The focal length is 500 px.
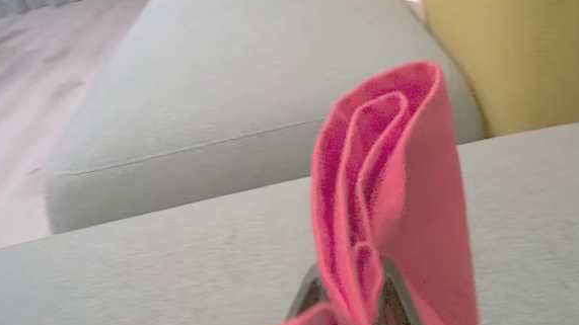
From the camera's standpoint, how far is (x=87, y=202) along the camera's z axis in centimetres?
62.4

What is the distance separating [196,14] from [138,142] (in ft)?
1.384

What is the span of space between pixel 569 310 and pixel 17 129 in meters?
1.879

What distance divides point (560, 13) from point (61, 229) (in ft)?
2.006

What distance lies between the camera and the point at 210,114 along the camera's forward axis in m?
0.633

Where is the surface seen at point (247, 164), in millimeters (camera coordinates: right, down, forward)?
(-48, 4, 604)

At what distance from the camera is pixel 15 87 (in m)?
2.212

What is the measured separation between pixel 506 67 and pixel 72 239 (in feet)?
1.557

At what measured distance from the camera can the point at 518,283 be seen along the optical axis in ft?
0.849

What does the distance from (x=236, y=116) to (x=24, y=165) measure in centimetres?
114.4

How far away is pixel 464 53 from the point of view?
0.667 m

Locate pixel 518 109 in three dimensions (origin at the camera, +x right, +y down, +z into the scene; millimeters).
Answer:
(264, -62, 563)

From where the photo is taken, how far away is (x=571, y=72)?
51.0cm

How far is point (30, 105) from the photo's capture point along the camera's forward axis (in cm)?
196.8

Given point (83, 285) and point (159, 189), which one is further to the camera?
point (159, 189)

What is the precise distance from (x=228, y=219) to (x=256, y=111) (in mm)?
255

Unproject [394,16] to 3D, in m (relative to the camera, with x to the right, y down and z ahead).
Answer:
(0.167, -0.226, 0.806)

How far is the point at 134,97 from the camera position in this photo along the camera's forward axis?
2.307ft

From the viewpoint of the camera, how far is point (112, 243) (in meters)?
0.397

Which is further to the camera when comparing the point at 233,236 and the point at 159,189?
the point at 159,189
